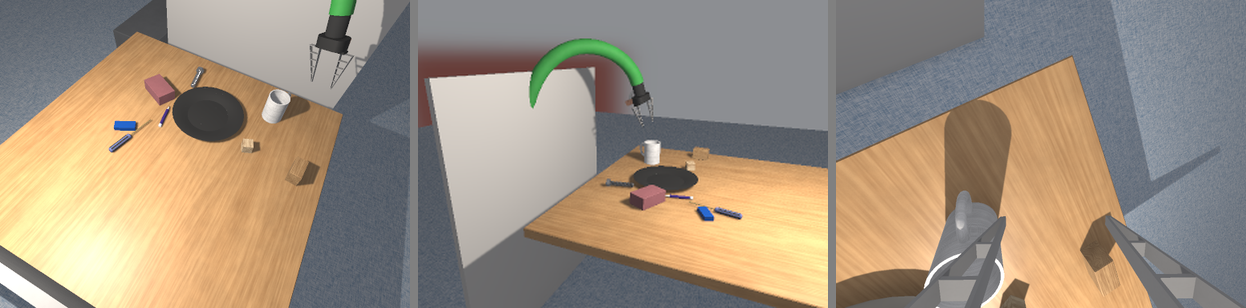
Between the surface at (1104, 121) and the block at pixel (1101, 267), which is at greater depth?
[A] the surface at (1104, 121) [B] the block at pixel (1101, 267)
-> [A]
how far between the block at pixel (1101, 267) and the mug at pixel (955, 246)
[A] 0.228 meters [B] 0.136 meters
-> [A]
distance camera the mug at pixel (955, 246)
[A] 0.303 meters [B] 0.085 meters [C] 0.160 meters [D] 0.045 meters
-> [C]
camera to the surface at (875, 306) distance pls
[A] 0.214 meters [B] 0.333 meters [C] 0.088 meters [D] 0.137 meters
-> [A]
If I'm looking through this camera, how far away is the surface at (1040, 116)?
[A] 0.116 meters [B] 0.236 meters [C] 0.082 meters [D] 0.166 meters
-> [B]
